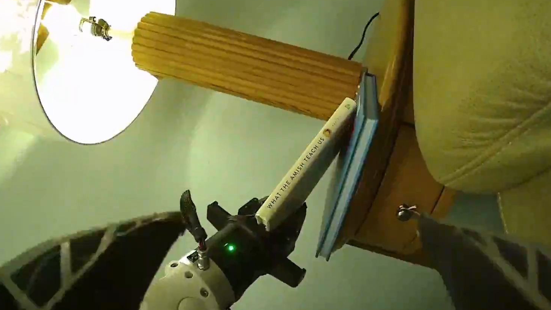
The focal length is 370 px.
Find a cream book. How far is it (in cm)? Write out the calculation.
Position in the image: (298, 183)
Edges: (264, 227), (356, 108)
Apparent size = √((356 - 264)² + (227 - 108)²) = 150 px
Physical size ≈ 17.7 cm
Distance = focal length · physical size / apparent size = 370 · 17.7 / 150 = 43.7 cm
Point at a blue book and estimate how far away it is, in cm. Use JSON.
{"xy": [348, 167], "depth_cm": 41.1}
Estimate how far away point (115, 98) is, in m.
0.864
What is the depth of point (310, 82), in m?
0.630
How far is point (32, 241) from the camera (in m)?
0.873
